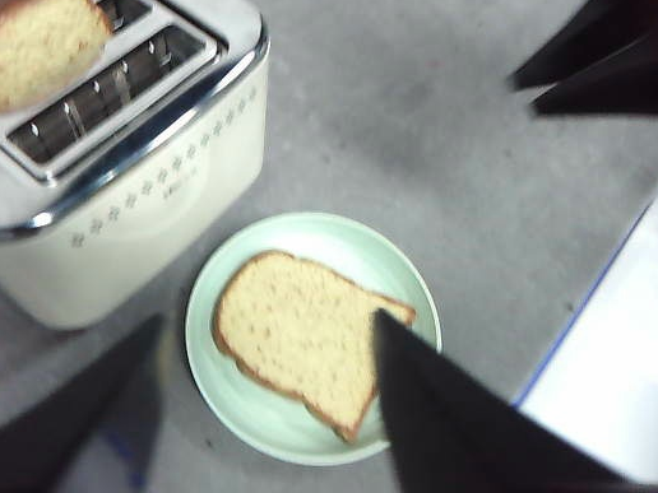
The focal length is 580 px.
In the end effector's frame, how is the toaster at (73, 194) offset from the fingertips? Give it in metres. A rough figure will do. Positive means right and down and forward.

[-0.11, 0.05, 0.21]

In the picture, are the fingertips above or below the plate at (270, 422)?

above

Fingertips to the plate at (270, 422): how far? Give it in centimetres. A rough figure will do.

35

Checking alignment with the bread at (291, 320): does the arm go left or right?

right

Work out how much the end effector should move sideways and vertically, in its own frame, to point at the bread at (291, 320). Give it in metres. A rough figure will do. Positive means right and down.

[0.02, 0.19]

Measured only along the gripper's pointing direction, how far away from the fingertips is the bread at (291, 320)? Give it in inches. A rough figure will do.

12

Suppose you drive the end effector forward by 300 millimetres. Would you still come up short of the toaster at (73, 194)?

nope

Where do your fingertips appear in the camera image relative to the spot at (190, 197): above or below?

below

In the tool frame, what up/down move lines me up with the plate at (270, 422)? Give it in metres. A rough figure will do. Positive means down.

0.25

